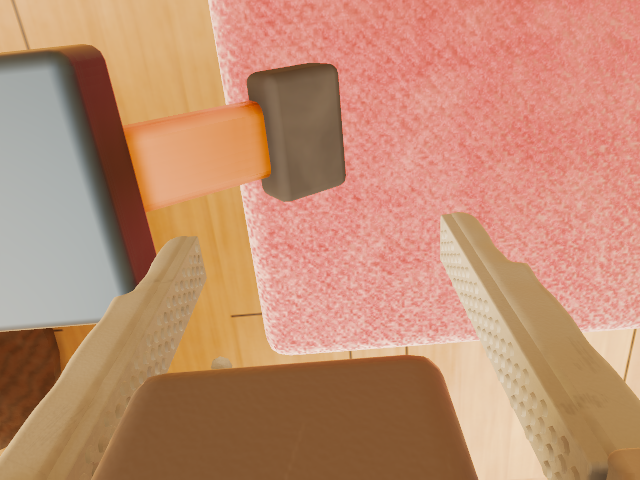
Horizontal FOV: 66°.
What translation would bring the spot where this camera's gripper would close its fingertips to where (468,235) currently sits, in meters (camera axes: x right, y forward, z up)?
(0.044, -0.023, 0.004)

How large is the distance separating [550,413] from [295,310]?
16.10 inches

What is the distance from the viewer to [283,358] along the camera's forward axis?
115.9cm

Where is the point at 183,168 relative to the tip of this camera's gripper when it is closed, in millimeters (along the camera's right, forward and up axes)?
(-58, 40, 33)

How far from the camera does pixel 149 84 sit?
89.7 centimetres

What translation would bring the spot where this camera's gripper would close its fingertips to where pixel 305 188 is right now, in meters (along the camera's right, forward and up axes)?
(-0.007, 0.069, 0.027)

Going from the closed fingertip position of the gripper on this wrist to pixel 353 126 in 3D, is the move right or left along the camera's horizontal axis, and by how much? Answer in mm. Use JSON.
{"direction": "right", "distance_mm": 28}

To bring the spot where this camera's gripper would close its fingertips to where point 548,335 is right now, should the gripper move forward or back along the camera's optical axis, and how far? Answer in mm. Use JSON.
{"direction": "back", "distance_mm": 69}

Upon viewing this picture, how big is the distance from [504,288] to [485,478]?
142.5 cm

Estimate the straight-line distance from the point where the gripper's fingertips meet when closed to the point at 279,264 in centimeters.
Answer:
30.1

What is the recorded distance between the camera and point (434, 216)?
1.461 ft

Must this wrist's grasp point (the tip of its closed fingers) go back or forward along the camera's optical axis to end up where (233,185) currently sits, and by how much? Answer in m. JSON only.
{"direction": "forward", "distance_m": 0.058}

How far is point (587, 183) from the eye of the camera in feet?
1.418

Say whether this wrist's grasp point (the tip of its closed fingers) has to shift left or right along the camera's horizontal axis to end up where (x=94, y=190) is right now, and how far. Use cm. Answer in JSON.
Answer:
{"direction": "left", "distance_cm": 7.6}

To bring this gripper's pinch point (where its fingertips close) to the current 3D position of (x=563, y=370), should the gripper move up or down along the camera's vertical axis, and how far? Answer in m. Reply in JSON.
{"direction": "down", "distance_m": 0.021}

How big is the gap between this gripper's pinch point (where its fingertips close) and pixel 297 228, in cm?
28.3

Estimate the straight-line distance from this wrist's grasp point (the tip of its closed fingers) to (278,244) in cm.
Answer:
29.1

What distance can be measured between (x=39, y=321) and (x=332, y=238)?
293 mm

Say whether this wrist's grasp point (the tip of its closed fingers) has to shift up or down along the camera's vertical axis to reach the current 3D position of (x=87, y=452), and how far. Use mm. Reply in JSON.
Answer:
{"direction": "down", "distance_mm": 35}

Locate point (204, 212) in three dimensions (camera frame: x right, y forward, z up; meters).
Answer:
(-0.235, 1.003, 0.056)
